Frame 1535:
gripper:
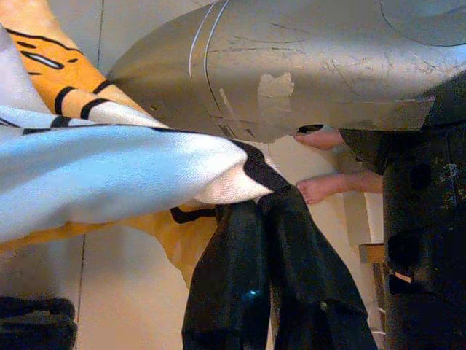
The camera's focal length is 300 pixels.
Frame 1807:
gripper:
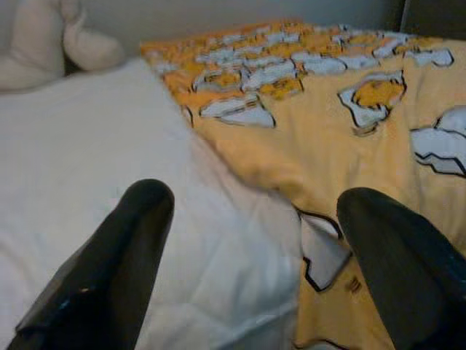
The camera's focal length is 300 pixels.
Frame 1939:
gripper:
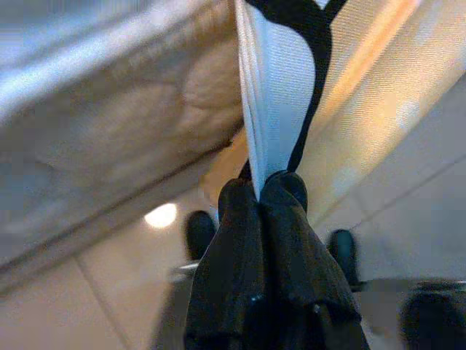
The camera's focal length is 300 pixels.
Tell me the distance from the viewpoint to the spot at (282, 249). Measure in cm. 6.6 centimeters
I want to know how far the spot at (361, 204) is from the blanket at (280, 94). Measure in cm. 60.8 centimeters
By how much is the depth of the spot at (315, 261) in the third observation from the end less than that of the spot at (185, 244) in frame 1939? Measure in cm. 53.1 centimeters
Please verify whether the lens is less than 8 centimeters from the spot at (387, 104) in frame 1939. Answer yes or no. no
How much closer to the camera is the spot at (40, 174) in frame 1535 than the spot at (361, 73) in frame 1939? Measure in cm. 3.5 centimeters
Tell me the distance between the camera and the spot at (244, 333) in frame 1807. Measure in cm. 32.6 centimeters
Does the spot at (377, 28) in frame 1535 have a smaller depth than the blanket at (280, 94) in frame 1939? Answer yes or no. no
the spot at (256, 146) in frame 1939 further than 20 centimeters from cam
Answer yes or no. no
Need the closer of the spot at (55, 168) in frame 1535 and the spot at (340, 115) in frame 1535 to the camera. the spot at (55, 168) in frame 1535
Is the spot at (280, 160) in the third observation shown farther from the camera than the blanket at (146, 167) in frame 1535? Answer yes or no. yes
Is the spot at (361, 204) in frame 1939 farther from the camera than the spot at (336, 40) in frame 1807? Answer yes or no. no
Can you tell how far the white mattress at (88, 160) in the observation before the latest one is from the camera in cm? 53.9 centimeters
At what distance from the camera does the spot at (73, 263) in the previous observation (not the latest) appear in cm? 6.3 centimeters
